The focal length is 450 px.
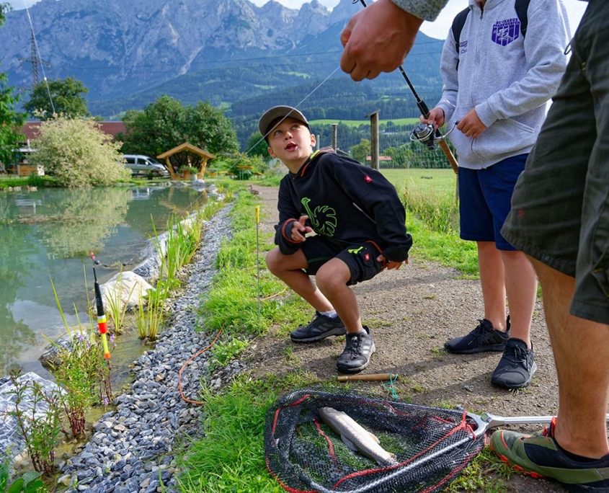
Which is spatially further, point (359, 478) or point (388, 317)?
point (388, 317)

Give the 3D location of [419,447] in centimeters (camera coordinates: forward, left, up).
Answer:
(159, -41, -71)

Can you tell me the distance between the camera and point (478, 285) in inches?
148

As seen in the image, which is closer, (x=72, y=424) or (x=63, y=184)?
(x=72, y=424)

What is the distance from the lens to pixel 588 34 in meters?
0.93

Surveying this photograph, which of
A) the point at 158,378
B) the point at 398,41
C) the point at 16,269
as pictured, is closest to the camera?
the point at 398,41

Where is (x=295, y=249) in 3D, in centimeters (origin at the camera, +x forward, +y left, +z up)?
(263, 5, -1)

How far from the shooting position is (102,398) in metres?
2.90

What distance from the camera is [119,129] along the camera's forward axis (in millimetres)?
57188

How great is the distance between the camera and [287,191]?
283cm

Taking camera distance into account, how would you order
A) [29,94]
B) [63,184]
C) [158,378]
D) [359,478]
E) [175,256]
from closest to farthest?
[359,478] → [158,378] → [175,256] → [63,184] → [29,94]

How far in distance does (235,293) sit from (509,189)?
2.35 m

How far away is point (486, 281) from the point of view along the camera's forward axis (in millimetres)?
2424

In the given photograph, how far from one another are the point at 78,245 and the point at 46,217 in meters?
5.04

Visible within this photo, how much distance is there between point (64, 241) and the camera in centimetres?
925

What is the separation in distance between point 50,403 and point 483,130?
2.52 m

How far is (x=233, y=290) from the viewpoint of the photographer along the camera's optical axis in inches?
151

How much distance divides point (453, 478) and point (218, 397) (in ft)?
3.76

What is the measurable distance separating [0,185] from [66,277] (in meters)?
20.3

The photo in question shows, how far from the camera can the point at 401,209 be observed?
2.39 meters

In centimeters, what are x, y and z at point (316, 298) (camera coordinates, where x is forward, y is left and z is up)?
(282, -8, -32)

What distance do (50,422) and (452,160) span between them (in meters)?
3.16

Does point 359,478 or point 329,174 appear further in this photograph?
point 329,174
